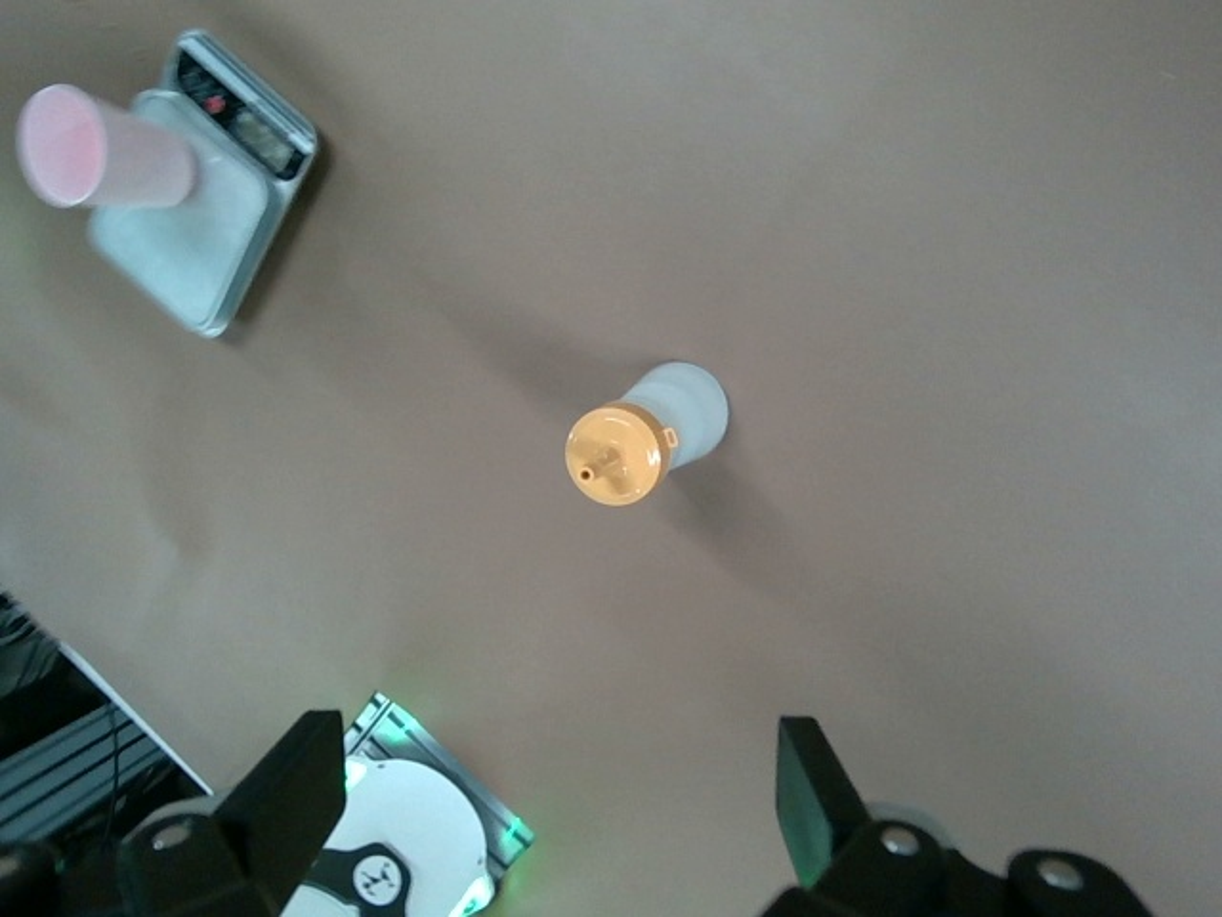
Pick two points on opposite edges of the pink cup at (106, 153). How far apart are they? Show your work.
Actual span: about 6.6 cm
Opposite edges: (106, 104), (106, 205)
Apparent span = 205 - 104 = 101 px
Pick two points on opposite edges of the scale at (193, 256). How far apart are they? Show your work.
Actual span: about 19.9 cm
Opposite edges: (143, 288), (253, 74)
Apparent span = sqrt((253 - 143)^2 + (288 - 74)^2) = 241 px
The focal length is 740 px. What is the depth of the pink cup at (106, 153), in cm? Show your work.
Distance from the camera = focal length * actual span / apparent span = 740 * 6.6 / 101 = 48.4 cm
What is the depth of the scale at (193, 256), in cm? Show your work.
Distance from the camera = focal length * actual span / apparent span = 740 * 19.9 / 241 = 61.1 cm
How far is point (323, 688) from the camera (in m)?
0.699
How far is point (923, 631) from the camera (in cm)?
51.1
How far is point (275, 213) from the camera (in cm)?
57.3
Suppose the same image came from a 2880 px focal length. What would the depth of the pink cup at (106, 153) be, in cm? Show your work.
Distance from the camera = focal length * actual span / apparent span = 2880 * 6.6 / 101 = 188.2 cm
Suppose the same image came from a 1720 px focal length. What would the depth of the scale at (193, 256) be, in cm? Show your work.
Distance from the camera = focal length * actual span / apparent span = 1720 * 19.9 / 241 = 142.0 cm
